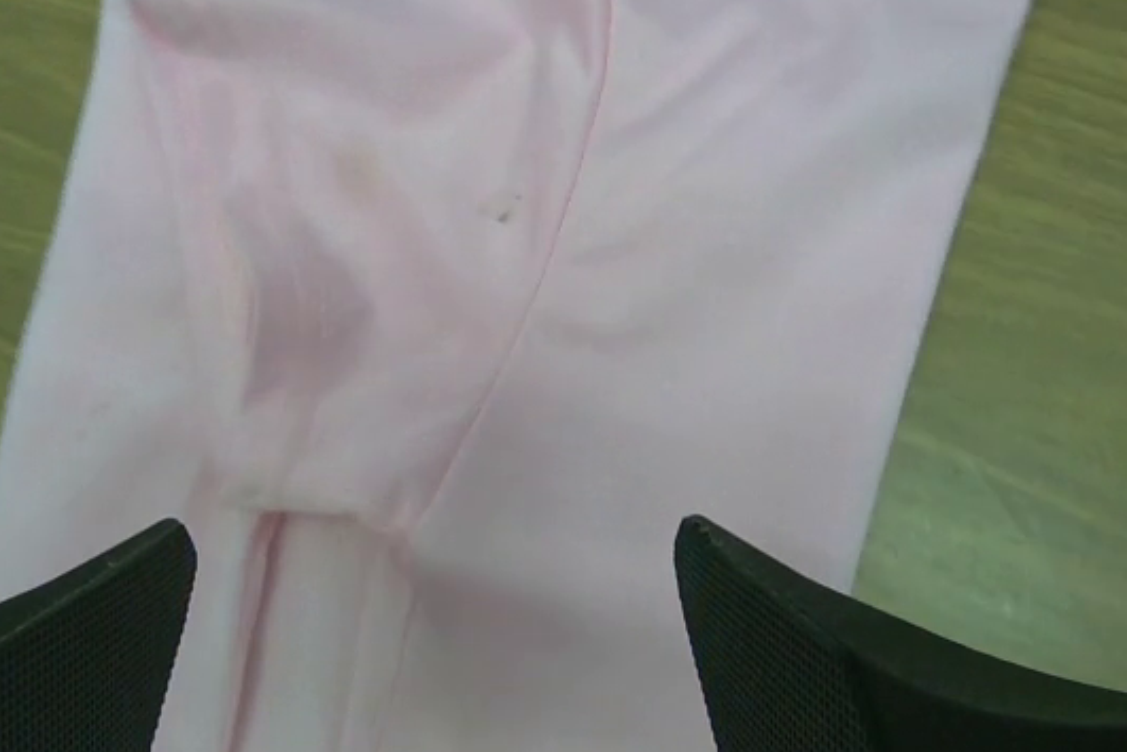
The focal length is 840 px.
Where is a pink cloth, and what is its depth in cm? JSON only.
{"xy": [495, 243], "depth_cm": 22.3}
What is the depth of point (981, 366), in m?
0.20
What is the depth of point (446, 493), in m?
0.22
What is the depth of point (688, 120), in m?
0.21
